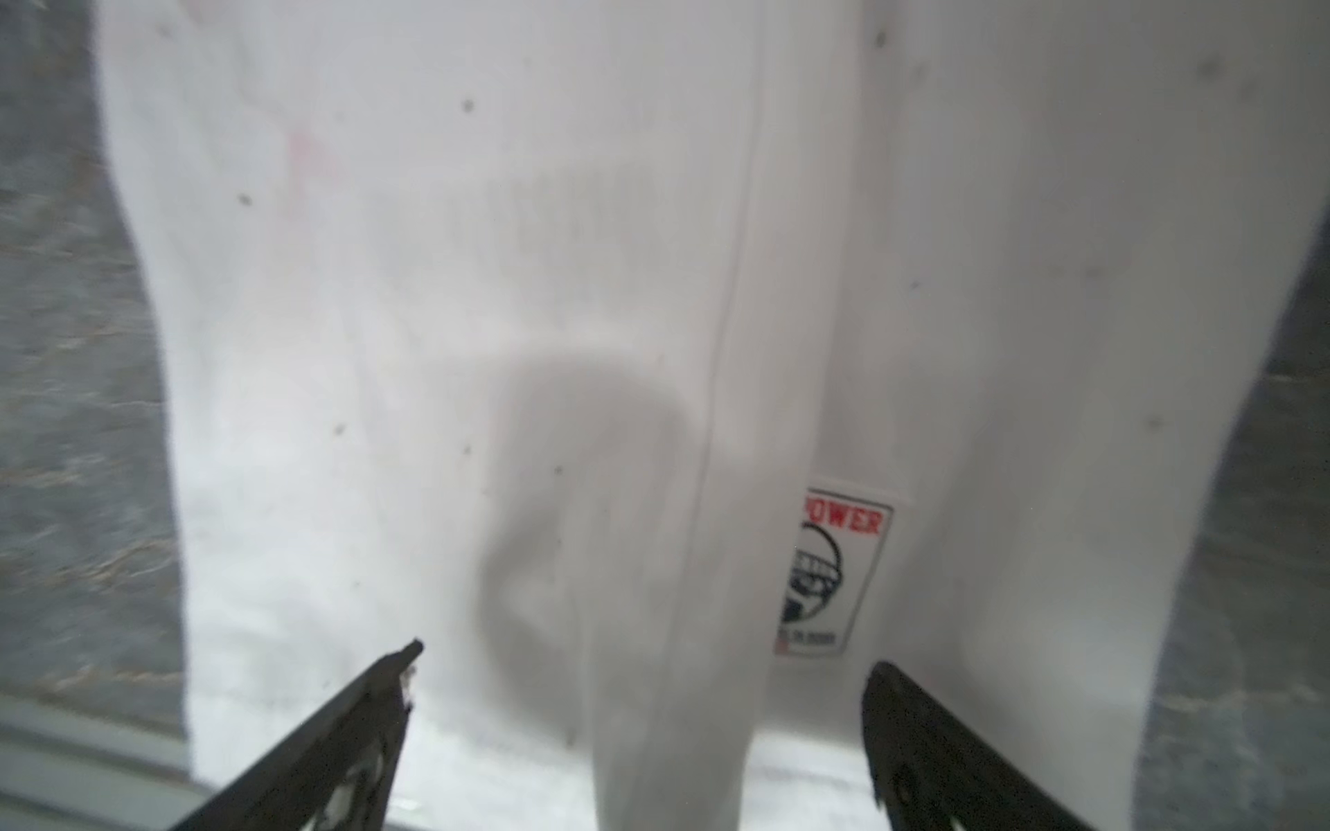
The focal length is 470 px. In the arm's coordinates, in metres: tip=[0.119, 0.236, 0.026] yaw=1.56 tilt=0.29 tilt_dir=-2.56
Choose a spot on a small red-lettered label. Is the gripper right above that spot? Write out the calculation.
Small red-lettered label: at (838, 572)
Where the gripper would land: (645, 628)
Error right in the image ≈ 0.042 m
Error up in the image ≈ 0.015 m
Image right, in the arm's axes = (cos(yaw), sin(yaw)) = (cos(1.56), sin(1.56)) = (0.011, 1.000)
Image up, in the arm's axes = (-sin(yaw), cos(yaw)) = (-1.000, 0.011)
Move = error right · image right + error up · image up = 0.042 · (0.011, 1.000) + 0.015 · (-1.000, 0.011) = (-0.015, 0.042) m
Goal = tip + move = (0.119, 0.236) + (-0.015, 0.042) = (0.104, 0.278) m
Distance to move = √((-0.015)² + 0.042²) = 0.045 m
Lined up (within 0.02 m)? 0.045 ≥ 0.02, so no
